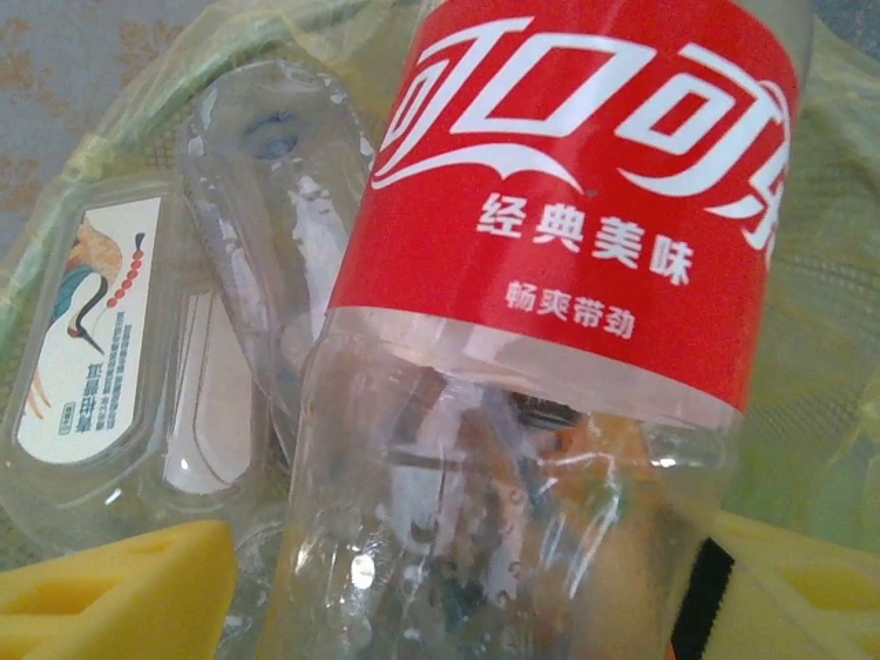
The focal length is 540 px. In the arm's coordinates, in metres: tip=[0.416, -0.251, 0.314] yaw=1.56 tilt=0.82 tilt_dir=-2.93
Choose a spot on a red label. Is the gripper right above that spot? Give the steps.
Red label: pixel (575, 189)
Where the gripper would land: (440, 531)
Gap right in the image ~ 0.028 m
Gap up in the image ~ 0.039 m
Image right, in the arm's axes = (cos(yaw), sin(yaw)) = (cos(1.56), sin(1.56)) = (0.011, 1.000)
Image up, in the arm's axes = (-sin(yaw), cos(yaw)) = (-1.000, 0.011)
Move = gap right * image right + gap up * image up = 0.028 * (0.011, 1.000) + 0.039 * (-1.000, 0.011) = (-0.039, 0.028) m
Target = tip + move = (0.416, -0.251) + (-0.039, 0.028) = (0.377, -0.223) m
Distance to move = sqrt((-0.039)**2 + 0.028**2) = 0.048 m
Lined up (within 0.02 m)? 0.048 >= 0.02, so no
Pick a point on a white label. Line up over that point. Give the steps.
White label: pixel (77, 413)
Where the gripper would land: (440, 531)
Gap right in the image ~ -0.095 m
Gap up in the image ~ 0.029 m
Image right, in the arm's axes = (cos(yaw), sin(yaw)) = (cos(1.56), sin(1.56)) = (0.011, 1.000)
Image up, in the arm's axes = (-sin(yaw), cos(yaw)) = (-1.000, 0.011)
Move = gap right * image right + gap up * image up = -0.095 * (0.011, 1.000) + 0.029 * (-1.000, 0.011) = (-0.030, -0.095) m
Target = tip + move = (0.416, -0.251) + (-0.030, -0.095) = (0.386, -0.346) m
Distance to move = sqrt((-0.030)**2 + (-0.095)**2) = 0.100 m
Lined up already (within 0.02 m)? 0.100 >= 0.02, so no
